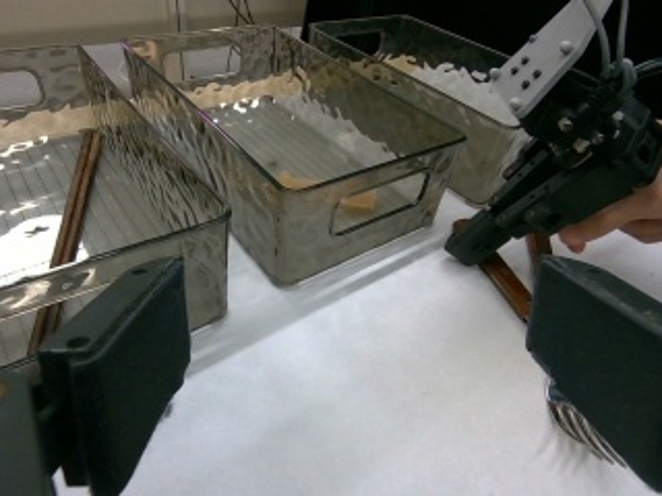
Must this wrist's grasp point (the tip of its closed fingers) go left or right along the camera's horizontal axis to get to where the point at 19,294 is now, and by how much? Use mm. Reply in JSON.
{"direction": "left", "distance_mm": 128}

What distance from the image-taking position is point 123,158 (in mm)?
347

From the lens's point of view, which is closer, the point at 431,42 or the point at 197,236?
the point at 197,236

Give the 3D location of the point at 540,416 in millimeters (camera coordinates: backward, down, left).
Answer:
(-241, 90, -113)

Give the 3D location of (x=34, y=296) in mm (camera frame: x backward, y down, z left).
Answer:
(-174, 19, 117)

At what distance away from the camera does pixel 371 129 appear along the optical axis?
38.7 centimetres

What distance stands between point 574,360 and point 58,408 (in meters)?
0.088

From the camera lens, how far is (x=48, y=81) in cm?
35.7

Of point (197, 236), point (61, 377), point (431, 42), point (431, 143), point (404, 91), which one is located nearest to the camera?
point (61, 377)

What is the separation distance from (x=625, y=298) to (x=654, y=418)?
0.064 feet

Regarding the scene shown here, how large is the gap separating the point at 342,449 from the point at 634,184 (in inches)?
8.01

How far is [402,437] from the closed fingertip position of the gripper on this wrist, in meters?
0.141

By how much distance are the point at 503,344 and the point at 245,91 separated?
364mm

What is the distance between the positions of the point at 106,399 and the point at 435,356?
0.224 m

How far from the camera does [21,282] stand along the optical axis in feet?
0.550

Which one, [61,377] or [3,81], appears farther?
[3,81]

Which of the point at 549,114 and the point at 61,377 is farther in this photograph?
the point at 549,114

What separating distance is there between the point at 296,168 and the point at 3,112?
240 mm

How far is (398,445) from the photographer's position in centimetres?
21.9

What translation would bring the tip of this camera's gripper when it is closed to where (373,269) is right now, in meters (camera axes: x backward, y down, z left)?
(-0.198, 0.007, -0.021)

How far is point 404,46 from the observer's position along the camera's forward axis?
57.3 cm

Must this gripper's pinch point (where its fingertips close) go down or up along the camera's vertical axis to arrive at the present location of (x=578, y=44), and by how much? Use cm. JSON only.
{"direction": "up", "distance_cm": 10.7}

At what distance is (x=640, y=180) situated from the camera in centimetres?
23.5

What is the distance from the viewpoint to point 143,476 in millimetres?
194

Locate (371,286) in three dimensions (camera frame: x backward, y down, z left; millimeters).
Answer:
(-300, 25, -27)

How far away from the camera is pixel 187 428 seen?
21.2cm

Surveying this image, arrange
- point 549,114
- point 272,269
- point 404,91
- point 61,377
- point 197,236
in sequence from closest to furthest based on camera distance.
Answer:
point 61,377 < point 197,236 < point 549,114 < point 272,269 < point 404,91
